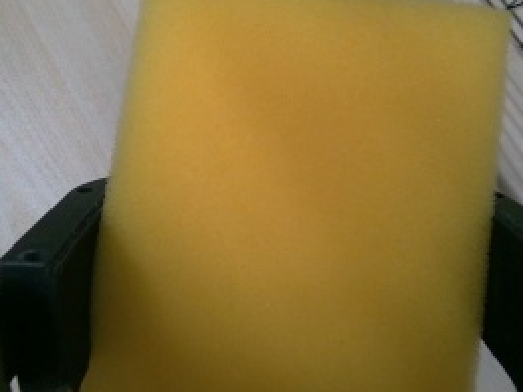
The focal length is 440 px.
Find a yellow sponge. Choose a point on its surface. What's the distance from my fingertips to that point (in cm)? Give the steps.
Where the fingertips would meet: pixel (271, 203), depth ≈ 11.2 cm
Yellow sponge: pixel (305, 201), depth ≈ 6.8 cm
Forward = object depth − fingertip depth = 6.8 − 11.2 = -4.4 cm
Right of the fingertips ≈ 0.2 cm
Down from the fingertips ≈ -0.4 cm
Straight-line distance = √(forward² + right² + down²) = √((-4.4)² + 0.2² + (-0.4)²) = 4.4 cm
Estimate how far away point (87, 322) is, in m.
0.071
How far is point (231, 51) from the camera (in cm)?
7.0
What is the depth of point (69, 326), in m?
0.066
